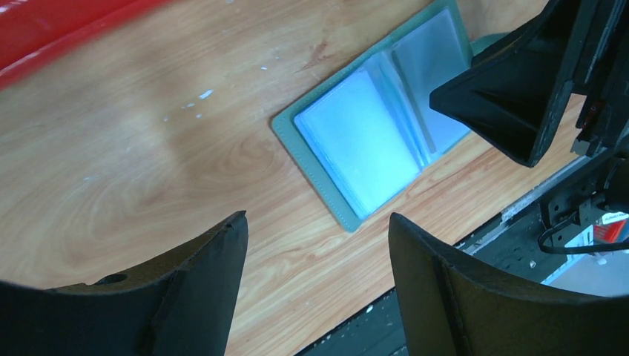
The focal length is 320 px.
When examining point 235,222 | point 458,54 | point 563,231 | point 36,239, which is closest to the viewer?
point 235,222

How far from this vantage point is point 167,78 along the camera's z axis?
179 mm

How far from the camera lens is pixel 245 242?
142mm

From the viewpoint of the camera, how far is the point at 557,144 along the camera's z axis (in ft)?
1.031

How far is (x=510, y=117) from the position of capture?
17.5 cm

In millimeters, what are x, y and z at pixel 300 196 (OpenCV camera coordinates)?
(-14, 11, 228)

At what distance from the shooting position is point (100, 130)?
0.570ft

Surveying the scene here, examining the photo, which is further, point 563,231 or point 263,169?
point 563,231

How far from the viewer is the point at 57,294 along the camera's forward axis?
0.041 metres

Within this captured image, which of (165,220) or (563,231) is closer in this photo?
(165,220)

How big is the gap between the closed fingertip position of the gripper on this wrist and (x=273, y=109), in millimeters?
89

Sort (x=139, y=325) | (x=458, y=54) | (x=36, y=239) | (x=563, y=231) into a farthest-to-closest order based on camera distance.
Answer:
(x=563, y=231)
(x=458, y=54)
(x=36, y=239)
(x=139, y=325)

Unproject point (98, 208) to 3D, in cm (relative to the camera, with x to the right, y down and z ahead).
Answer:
(-12.8, 1.6, 18.3)

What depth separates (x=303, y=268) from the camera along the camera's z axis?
245 mm

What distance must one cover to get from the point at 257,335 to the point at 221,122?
0.164 metres

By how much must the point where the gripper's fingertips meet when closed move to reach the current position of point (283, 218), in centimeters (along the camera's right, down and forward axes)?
(-2.5, 0.9, 7.9)

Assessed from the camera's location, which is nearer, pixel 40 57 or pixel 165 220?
pixel 40 57

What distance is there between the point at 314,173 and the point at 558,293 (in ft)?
0.554

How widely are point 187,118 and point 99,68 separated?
0.049 m

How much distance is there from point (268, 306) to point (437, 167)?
175mm

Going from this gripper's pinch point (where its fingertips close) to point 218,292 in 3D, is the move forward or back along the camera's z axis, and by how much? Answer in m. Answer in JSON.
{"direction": "back", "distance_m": 0.044}

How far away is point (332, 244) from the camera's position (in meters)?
0.249

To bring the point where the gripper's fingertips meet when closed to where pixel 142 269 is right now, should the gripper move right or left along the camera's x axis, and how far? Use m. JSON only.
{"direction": "left", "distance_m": 0.044}

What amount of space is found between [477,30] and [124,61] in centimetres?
24.2

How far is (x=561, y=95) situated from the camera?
0.140 meters

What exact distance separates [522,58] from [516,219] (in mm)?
216

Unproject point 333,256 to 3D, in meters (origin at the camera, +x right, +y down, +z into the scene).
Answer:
(0.010, 0.060, 0.253)
